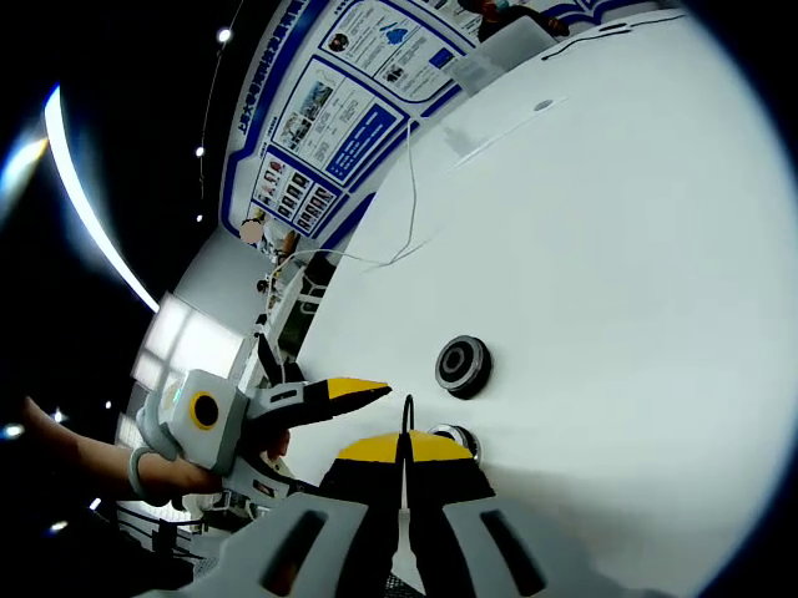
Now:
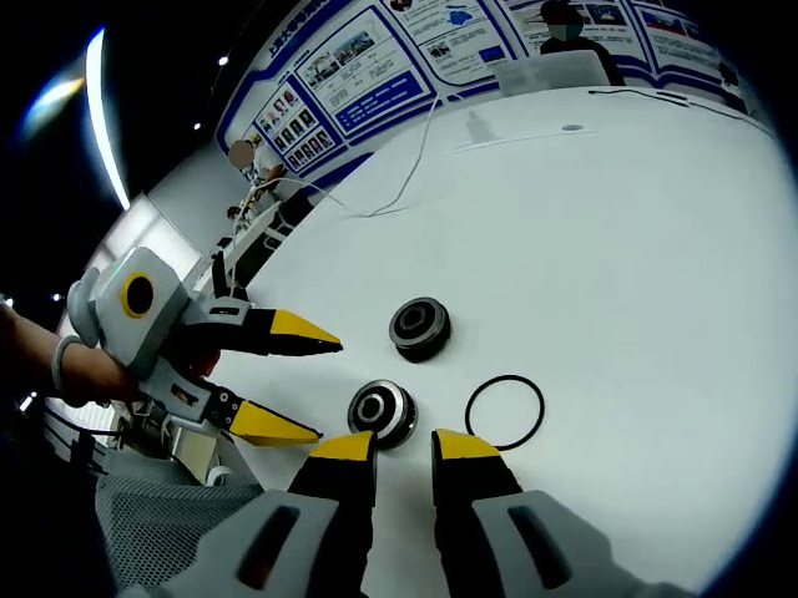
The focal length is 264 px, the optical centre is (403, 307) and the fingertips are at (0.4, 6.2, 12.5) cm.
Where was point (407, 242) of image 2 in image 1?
[430, 282]
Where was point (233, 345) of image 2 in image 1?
[299, 421]
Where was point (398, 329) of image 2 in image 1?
[443, 374]
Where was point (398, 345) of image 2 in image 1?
[447, 389]
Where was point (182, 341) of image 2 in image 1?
[252, 433]
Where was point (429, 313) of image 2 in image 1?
[467, 351]
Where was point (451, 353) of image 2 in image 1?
[496, 384]
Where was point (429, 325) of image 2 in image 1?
[470, 363]
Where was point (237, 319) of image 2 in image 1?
[297, 398]
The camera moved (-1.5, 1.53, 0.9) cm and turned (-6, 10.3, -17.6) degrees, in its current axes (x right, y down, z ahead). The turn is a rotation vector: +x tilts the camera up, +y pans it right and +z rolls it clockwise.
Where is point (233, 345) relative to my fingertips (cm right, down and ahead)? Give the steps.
Same point in image 1: (299, 421)
Lens distortion: too large to triangulate
Depth by eye ≈ 14.9 cm
Right of the camera ≈ -11.4 cm
Down from the camera ≈ 2.5 cm
Offset = (right, down, depth) - fingertips = (-11.4, 2.5, 14.9) - (0.4, 6.2, 12.5) = (-11.8, -3.7, 2.4) cm
Between the fingers? no
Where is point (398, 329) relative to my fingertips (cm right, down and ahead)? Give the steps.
Same point in image 1: (443, 374)
Lens distortion: small
Without the rotation = (443, 374) rotated by (6, -10.3, 17.6) degrees = (378, 347)
Disparity in x = 378 - 398 = -20 px
Pixels from centre = 378 - 403 = -25 px
Depth = (focal length · move right - pixels from centre · move ahead) / disparity = (264 · (-1.5) - (-25) · 0.9) / (-20) = (-396 - (-22.5)) / (-20) = -373.5 / (-20) = 18.7 cm
Right of the camera = (x - centre x) · depth / focal length = (398 - 403) · 18.7 / 264 = -0.4 cm
Down from the camera = (y - centre y) · depth / focal length = (329 - 307) · 18.7 / 264 = 1.6 cm
Offset = (right, down, depth) - fingertips = (-0.4, 1.6, 18.7) - (0.4, 6.2, 12.5) = (-0.8, -4.6, 6.2) cm
Between the fingers? no
